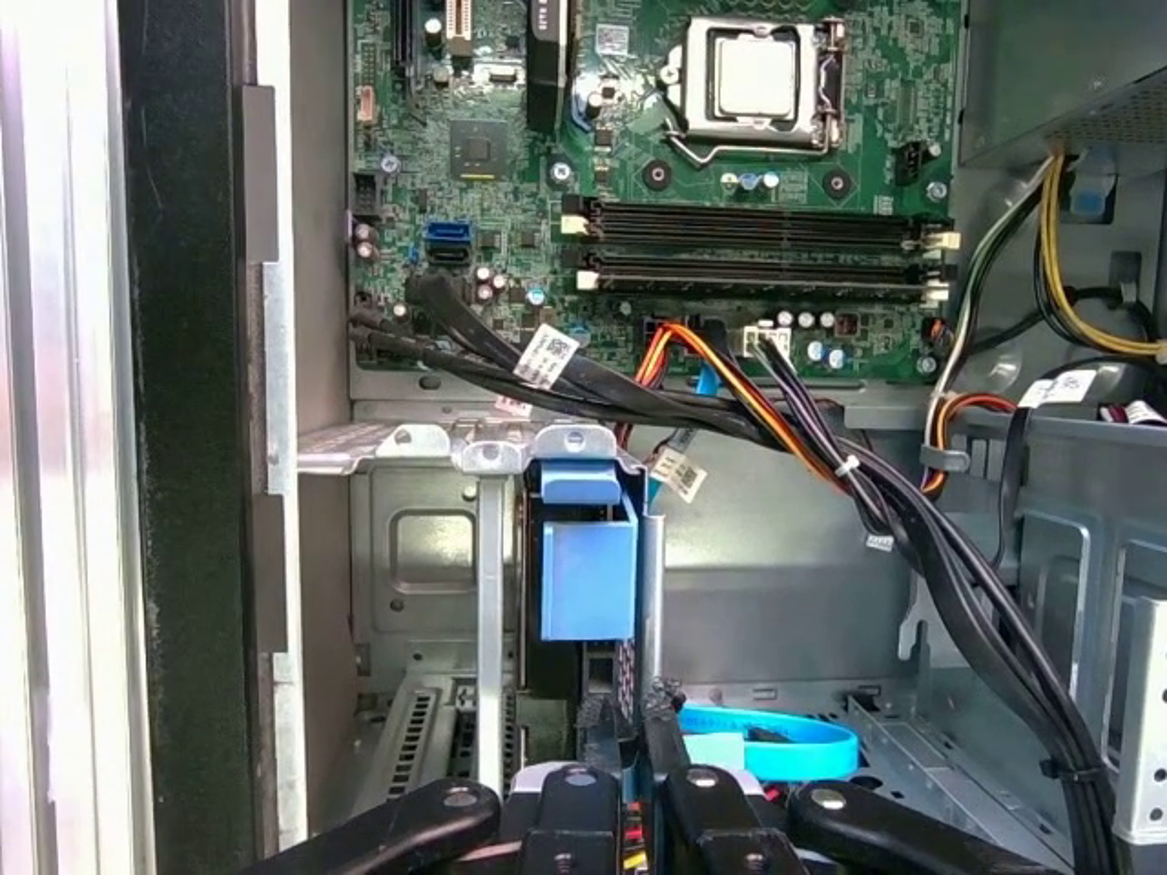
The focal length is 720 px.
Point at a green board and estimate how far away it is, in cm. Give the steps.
Pixel: (901, 41)
Edges: (371, 190), (934, 190)
Span in the image = 934 − 371 = 563 px
Physical span ≈ 22.9 cm
Distance = focal length × physical span / span in the image = 720 × 22.9 / 563 = 29.3 cm
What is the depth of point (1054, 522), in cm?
24.4
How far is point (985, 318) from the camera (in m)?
0.316
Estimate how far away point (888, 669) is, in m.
0.339
